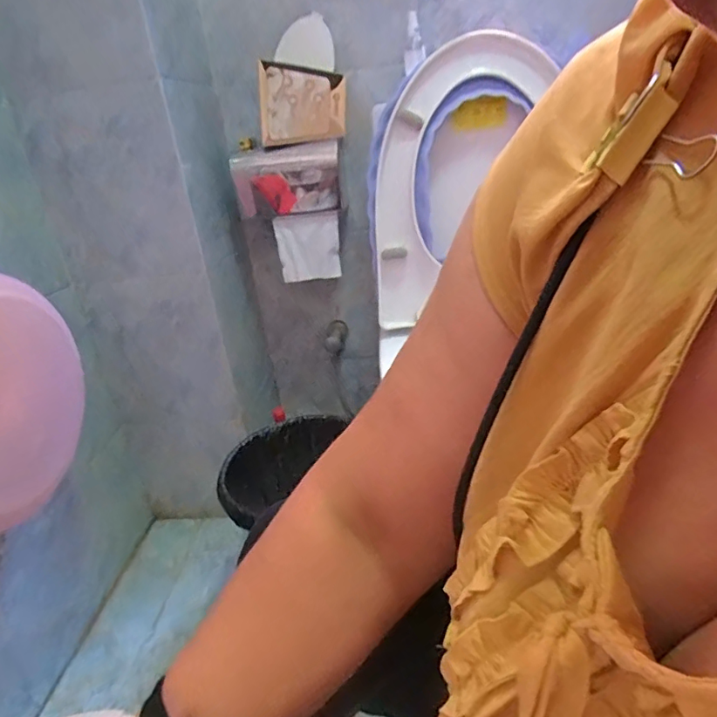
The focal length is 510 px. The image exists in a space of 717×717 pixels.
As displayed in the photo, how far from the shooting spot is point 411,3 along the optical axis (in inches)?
37.22

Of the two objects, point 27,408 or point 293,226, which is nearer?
point 27,408

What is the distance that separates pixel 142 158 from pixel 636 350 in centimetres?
86.8

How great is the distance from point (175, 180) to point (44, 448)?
51.5cm

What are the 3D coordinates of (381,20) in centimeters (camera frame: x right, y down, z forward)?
(4.3, -62.6, 94.2)

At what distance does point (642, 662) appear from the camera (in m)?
0.127

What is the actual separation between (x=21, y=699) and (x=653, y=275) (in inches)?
38.71

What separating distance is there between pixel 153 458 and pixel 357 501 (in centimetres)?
83.7

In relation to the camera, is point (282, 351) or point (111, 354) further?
point (282, 351)

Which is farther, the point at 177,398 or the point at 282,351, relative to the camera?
the point at 282,351

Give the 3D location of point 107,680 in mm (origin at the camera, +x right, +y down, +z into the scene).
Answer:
(-392, 504, 795)

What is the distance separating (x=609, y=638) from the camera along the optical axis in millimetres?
136

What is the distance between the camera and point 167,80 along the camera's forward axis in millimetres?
808

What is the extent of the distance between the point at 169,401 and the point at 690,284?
967 millimetres

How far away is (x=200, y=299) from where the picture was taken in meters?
0.938

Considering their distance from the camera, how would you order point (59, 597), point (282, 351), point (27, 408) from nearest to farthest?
point (27, 408) → point (59, 597) → point (282, 351)

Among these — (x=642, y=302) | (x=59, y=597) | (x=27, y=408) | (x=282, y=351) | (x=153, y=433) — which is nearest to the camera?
(x=642, y=302)

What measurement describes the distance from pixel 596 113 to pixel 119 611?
105.1 centimetres

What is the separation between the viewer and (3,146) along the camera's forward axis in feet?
2.754

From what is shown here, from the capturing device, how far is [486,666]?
208mm

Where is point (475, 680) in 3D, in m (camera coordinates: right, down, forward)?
(0.048, 0.132, 0.209)

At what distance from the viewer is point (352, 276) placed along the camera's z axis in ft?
3.898

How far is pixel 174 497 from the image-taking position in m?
1.067
